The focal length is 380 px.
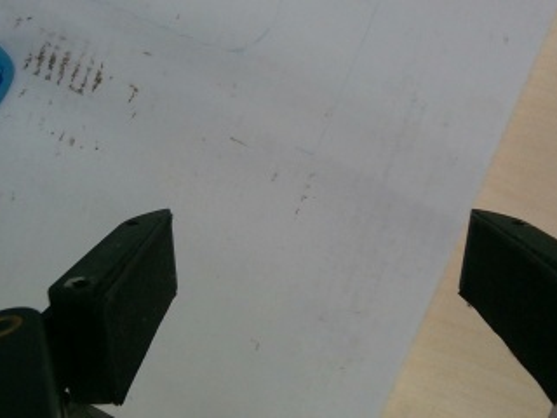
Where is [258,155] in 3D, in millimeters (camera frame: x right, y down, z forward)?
(-16, -41, 296)

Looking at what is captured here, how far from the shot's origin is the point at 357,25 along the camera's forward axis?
293 mm

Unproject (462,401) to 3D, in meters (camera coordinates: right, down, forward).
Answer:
(0.140, 0.146, 0.284)

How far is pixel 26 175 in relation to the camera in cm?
31.8

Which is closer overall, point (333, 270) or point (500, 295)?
point (500, 295)

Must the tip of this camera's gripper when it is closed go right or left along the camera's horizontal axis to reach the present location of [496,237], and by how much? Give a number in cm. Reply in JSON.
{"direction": "right", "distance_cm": 4.0}

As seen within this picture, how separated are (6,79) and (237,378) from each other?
0.310 metres

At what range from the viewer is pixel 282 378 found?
285 millimetres

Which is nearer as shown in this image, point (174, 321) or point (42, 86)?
point (174, 321)

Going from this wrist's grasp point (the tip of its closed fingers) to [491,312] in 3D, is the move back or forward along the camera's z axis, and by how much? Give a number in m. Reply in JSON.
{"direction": "back", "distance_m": 0.023}

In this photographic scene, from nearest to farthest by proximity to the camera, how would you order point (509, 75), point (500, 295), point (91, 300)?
point (91, 300), point (500, 295), point (509, 75)

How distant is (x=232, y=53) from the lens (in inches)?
11.93

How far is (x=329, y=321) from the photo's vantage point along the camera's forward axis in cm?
28.4

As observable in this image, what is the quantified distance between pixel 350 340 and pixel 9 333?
0.828 feet

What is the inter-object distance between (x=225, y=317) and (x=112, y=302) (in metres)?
0.234

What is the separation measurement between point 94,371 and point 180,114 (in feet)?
0.862

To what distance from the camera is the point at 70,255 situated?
310 millimetres

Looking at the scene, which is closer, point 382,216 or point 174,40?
point 382,216

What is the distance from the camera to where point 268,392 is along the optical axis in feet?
0.938

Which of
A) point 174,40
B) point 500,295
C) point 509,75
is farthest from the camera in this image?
point 174,40

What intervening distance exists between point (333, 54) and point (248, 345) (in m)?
0.234

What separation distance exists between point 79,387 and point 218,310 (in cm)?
22.9

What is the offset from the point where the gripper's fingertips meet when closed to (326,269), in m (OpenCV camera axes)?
(0.026, 0.039, 0.174)

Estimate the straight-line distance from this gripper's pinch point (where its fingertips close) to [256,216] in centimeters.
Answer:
18.3

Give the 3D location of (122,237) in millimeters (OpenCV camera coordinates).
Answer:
(-35, 6, 84)

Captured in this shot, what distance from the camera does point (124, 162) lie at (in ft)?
1.012

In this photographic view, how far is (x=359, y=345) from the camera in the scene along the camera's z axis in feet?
0.920
